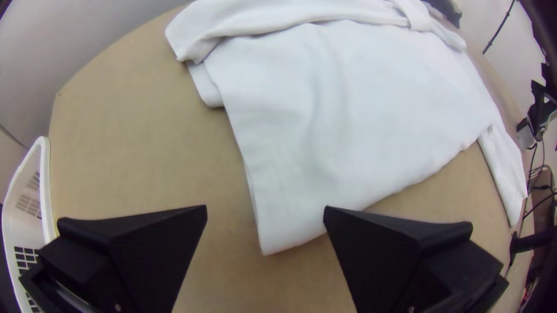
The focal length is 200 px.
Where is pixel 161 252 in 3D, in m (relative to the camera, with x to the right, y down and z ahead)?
(-0.039, 0.035, 0.062)

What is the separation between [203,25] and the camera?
0.191 metres

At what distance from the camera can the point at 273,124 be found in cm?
16.0

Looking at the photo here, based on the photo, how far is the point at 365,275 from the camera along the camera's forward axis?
63mm

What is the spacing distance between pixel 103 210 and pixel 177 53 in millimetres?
192

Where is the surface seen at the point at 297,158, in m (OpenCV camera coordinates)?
(0.025, -0.001, 0.152)

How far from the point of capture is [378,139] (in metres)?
0.153

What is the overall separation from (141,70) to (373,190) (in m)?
0.302

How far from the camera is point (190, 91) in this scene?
0.195 m

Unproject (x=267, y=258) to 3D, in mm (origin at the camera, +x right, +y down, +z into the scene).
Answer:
(2, 74, 137)

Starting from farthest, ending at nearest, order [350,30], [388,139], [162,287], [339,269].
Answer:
[350,30] → [388,139] → [339,269] → [162,287]

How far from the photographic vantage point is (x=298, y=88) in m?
0.172

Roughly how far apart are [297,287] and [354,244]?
0.082 metres

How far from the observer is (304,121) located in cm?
16.0

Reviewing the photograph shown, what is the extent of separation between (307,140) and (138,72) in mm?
240

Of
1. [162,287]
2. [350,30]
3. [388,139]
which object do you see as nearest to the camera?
[162,287]

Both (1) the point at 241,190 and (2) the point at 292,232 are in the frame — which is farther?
(1) the point at 241,190

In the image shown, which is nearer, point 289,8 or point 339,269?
point 339,269

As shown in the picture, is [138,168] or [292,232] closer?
[292,232]

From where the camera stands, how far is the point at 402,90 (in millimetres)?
178

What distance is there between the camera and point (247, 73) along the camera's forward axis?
17.9 centimetres

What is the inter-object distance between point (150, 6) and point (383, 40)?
509 mm

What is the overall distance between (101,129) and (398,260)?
0.949ft
